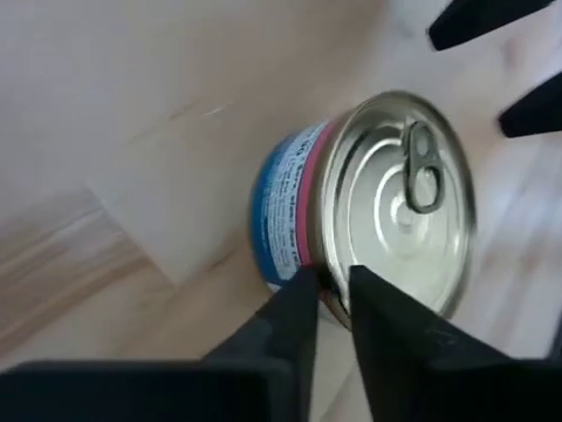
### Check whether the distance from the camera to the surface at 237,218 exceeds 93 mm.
yes

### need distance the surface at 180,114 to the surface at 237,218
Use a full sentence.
The actual distance between the surface at 180,114 and the surface at 237,218 is close to 40 mm.

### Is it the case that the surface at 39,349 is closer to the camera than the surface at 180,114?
yes

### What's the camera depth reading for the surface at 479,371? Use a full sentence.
In camera coordinates, the surface at 479,371 has a depth of 42 mm.

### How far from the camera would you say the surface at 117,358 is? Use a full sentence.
Measured from the camera, the surface at 117,358 is 112 mm away.

